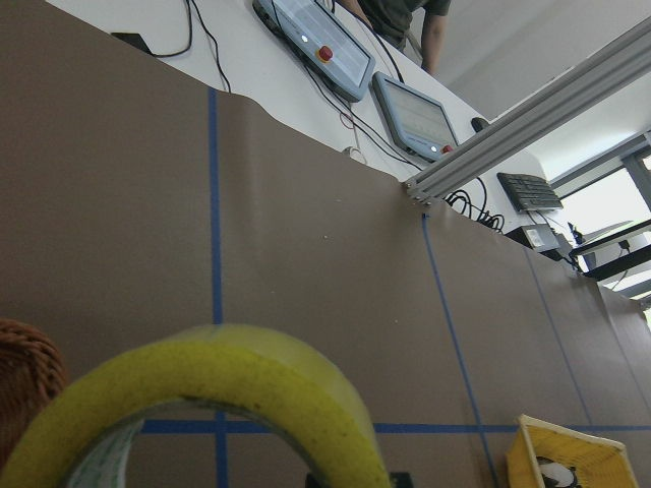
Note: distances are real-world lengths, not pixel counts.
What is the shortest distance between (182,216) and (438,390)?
1.312ft

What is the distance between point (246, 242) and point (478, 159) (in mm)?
409

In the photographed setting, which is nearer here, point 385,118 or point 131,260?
point 131,260

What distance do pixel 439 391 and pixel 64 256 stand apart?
18.78 inches

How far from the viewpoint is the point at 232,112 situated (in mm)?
598

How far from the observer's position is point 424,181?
0.787 metres

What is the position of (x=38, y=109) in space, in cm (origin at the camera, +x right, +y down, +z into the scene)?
(-25.6, -12.2, 41.9)

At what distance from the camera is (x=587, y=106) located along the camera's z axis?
62.6cm

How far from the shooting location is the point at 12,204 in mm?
368

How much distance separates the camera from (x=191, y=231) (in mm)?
473

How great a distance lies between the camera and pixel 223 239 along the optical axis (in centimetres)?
49.6

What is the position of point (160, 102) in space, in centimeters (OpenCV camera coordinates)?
(-18.3, -15.9, 52.2)

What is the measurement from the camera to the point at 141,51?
53.8 centimetres

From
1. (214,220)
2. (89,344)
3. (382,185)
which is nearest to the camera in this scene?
(89,344)

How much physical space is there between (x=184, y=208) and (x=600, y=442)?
0.698 m

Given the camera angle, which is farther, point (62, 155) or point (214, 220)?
point (214, 220)

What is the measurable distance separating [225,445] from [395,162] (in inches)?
24.84

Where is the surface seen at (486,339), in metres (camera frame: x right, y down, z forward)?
(0.265, 0.153, 0.776)

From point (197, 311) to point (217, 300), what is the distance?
0.025 meters

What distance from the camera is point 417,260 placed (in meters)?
0.737

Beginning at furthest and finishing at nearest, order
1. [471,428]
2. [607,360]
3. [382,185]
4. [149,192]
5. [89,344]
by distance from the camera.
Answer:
[607,360] > [382,185] > [471,428] > [149,192] > [89,344]

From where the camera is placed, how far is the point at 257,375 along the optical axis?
0.361ft

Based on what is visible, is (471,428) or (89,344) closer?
(89,344)
